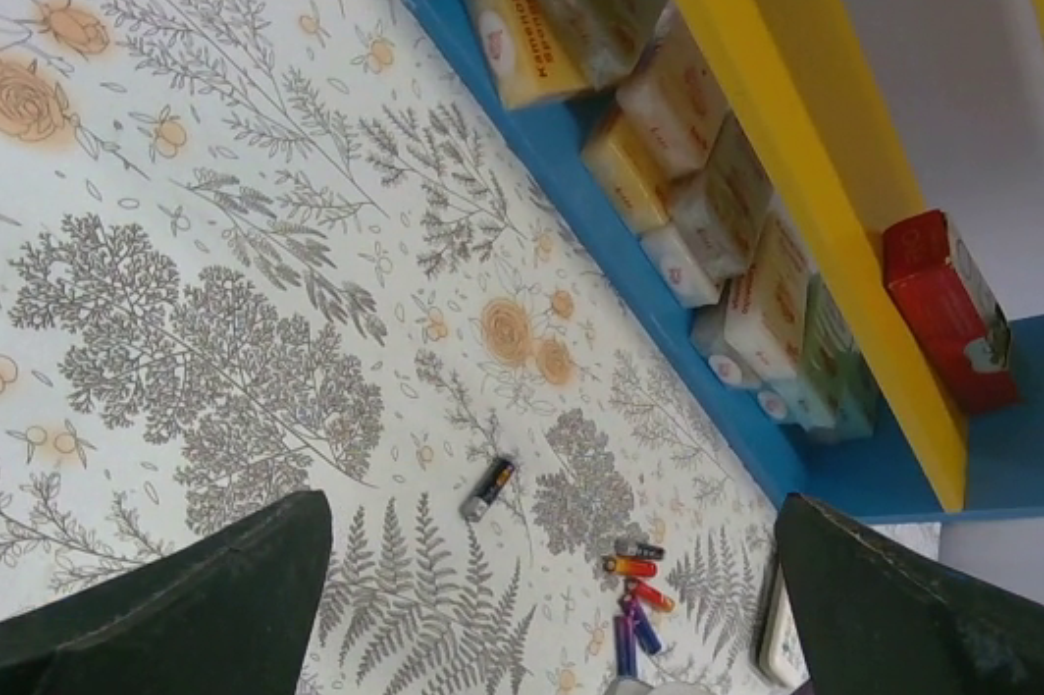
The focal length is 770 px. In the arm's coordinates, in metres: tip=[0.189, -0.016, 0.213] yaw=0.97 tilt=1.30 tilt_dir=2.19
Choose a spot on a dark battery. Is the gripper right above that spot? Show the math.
Dark battery: at (501, 472)
Where the gripper would land: (128, 556)
Gap right in the picture ~ 0.173 m
Gap up in the picture ~ 0.055 m
Picture right, in the arm's axes = (cos(yaw), sin(yaw)) = (cos(0.97), sin(0.97)) = (0.565, 0.825)
Picture up, in the arm's axes = (-sin(yaw), cos(yaw)) = (-0.825, 0.565)
Move = gap right * picture right + gap up * picture up = 0.173 * (0.565, 0.825) + 0.055 * (-0.825, 0.565) = (0.052, 0.174) m
Target = tip + move = (0.189, -0.016) + (0.052, 0.174) = (0.241, 0.158) m
Length of the move = sqrt(0.052**2 + 0.174**2) = 0.182 m
Lined up (within 0.02 m)? 0.182 >= 0.02, so no
